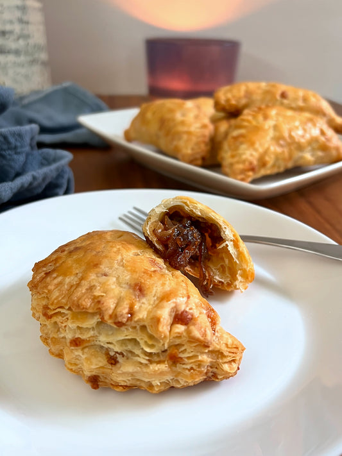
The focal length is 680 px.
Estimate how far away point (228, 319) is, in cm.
31.7
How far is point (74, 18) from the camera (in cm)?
71.9
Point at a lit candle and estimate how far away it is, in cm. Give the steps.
Position in the image: (190, 66)
Endpoints: (147, 70), (237, 60)
Size in pixels = sqrt((237 - 147)**2 + (70 - 60)**2) = 91 px
Physical size ~ 8.9 cm
Distance = focal length * physical size / size in pixels = 680 * 8.9 / 91 = 66.5 cm
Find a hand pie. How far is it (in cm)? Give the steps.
Position in the image: (128, 317)
Endpoints: (34, 269), (236, 371)
Size in pixels = sqrt((236 - 34)**2 + (371 - 269)**2) = 226 px
Physical size ~ 9.4 cm
Distance = focal length * physical size / size in pixels = 680 * 9.4 / 226 = 28.3 cm
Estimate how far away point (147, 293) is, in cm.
28.1
